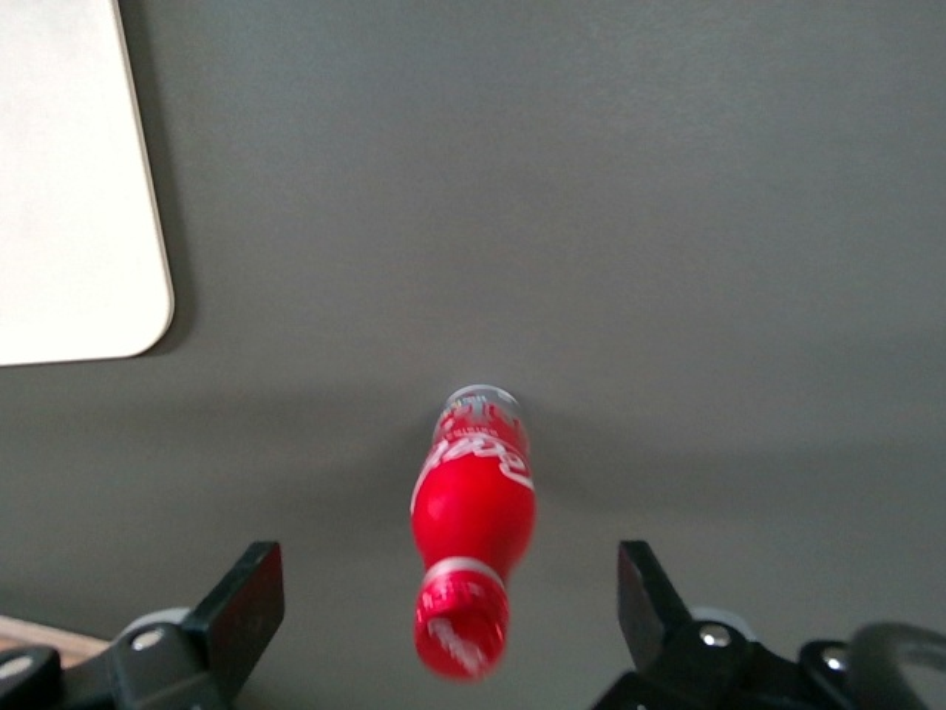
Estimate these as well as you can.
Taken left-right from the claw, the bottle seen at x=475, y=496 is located 0.8 centimetres to the right.
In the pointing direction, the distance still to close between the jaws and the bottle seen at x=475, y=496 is 3.8 centimetres.
